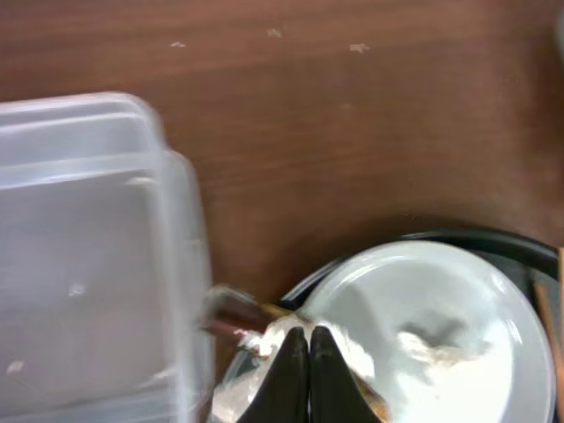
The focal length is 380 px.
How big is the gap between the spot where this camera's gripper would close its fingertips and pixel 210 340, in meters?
0.20

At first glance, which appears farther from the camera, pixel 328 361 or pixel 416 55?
pixel 416 55

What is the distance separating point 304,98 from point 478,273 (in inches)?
7.60

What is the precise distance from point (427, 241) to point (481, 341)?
8.9 centimetres

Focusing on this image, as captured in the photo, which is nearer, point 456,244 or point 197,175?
point 456,244

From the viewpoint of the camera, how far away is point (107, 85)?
0.32 meters

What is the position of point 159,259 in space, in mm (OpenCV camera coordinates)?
(-91, 36, 295)

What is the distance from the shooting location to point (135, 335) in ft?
0.94

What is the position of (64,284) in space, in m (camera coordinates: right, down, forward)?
(-0.160, 0.054, 0.294)

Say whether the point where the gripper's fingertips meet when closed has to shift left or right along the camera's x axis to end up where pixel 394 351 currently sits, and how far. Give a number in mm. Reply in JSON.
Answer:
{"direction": "right", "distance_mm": 77}

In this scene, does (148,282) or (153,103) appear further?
(153,103)

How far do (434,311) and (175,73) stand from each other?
0.920 feet

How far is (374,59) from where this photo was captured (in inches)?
12.57

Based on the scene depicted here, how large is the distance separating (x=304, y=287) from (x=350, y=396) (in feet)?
0.69

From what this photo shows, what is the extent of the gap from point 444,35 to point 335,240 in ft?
0.67

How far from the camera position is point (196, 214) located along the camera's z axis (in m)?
0.30

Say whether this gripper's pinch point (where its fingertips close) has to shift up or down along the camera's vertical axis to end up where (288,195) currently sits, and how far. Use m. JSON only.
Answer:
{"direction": "up", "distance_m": 0.047}

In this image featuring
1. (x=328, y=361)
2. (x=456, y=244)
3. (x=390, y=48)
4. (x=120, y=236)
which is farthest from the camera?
(x=390, y=48)

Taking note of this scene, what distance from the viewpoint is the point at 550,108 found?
309mm

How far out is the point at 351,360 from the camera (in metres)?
0.27

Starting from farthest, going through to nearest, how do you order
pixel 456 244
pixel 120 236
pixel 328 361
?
1. pixel 120 236
2. pixel 456 244
3. pixel 328 361

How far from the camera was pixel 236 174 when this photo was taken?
308mm

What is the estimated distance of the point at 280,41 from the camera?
1.062 feet

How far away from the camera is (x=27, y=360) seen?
28.5 centimetres

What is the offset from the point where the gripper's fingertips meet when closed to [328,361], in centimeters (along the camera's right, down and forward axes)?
(0.2, -0.5, -2.2)

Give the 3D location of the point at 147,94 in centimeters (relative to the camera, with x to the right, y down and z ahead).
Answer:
(-10.9, -9.5, 32.0)

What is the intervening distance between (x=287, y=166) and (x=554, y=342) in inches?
9.52
